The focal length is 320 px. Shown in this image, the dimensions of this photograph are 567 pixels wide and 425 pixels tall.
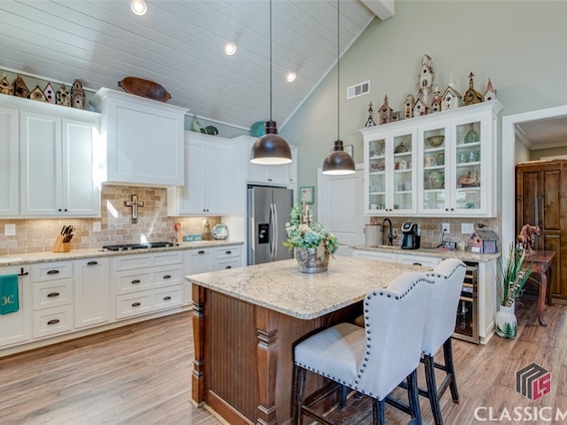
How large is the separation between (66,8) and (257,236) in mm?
3413

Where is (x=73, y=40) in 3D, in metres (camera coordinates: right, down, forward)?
(-2.21, -1.81, 3.31)

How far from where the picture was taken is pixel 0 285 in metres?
2.81

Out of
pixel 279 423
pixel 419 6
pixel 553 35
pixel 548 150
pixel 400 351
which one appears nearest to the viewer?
pixel 400 351

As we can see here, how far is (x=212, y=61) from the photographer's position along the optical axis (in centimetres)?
424

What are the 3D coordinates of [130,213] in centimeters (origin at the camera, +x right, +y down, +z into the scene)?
(-204, 2, 419)

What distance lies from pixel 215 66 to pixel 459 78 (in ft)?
10.2

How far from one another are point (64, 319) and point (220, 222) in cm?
244

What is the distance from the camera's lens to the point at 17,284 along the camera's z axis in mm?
2907

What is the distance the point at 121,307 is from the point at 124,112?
2.27 metres

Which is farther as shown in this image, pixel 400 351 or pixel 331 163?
pixel 331 163

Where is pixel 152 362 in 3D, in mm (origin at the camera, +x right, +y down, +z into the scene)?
(-1180, 1349, 2835)

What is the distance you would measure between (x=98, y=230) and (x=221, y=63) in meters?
2.72

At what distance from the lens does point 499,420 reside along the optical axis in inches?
81.4

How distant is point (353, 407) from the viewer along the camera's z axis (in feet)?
7.24

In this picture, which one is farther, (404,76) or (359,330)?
(404,76)

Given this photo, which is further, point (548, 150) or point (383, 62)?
point (548, 150)

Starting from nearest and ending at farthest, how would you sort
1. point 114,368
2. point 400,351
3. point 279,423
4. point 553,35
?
point 400,351
point 279,423
point 114,368
point 553,35

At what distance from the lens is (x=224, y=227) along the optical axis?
4.93 metres

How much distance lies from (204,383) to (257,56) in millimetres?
4067

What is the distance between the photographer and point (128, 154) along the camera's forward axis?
3742mm

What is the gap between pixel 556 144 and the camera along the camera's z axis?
6022 millimetres

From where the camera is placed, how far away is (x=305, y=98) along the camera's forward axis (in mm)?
5577
